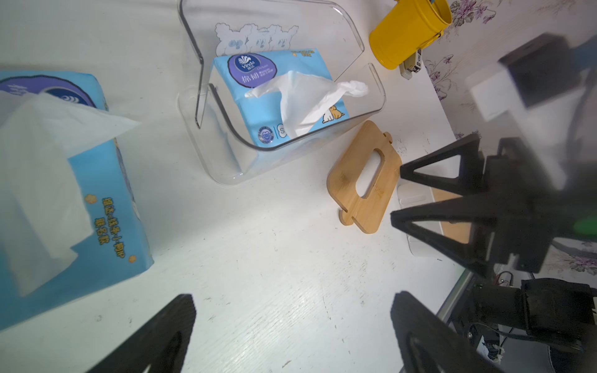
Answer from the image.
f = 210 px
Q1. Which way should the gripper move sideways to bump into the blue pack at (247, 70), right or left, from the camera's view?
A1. Left.

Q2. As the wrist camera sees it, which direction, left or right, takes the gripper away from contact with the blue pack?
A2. Right.

